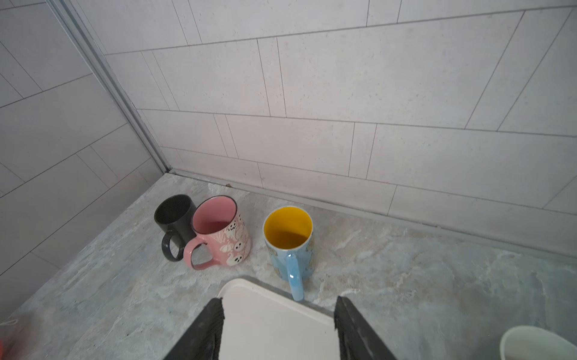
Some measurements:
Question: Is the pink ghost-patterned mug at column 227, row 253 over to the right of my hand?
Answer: no

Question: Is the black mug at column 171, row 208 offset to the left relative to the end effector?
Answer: yes

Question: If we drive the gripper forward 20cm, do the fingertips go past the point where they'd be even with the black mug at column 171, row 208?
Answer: no

